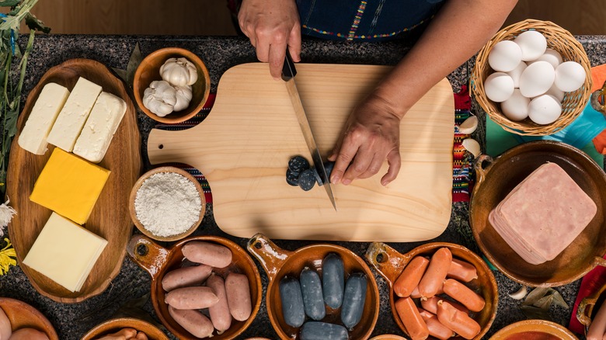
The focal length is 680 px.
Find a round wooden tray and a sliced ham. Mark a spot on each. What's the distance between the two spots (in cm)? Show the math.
Round wooden tray: at (109, 199), depth ≈ 102.6 cm
Sliced ham: at (543, 214), depth ≈ 96.6 cm
Offset across the image ≈ 63.8 cm
Depth offset = 102.6 - 96.6 = 6.0 cm
Total distance = √(offset across the image² + depth offset²) = √(63.8² + 6.0²) = 64.1 cm
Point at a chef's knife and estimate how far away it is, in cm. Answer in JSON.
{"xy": [305, 124], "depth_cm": 100.8}
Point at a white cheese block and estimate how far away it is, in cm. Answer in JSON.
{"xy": [64, 252], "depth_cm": 99.9}
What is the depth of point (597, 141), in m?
1.05
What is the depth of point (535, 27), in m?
1.01
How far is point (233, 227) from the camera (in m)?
1.03
